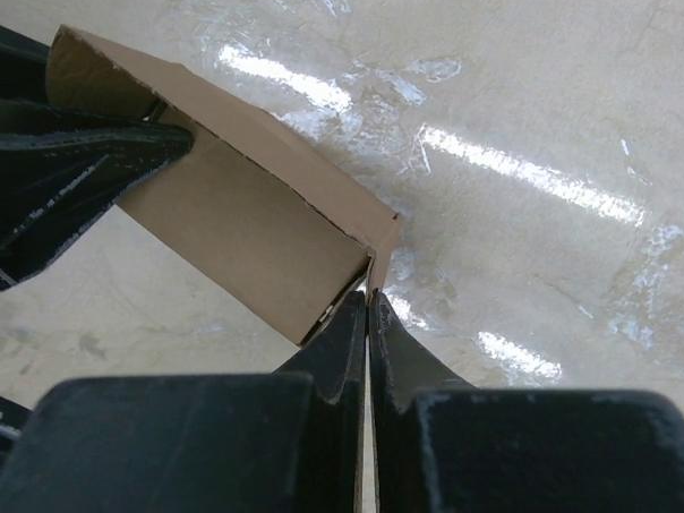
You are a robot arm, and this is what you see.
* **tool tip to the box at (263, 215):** 0.063 m
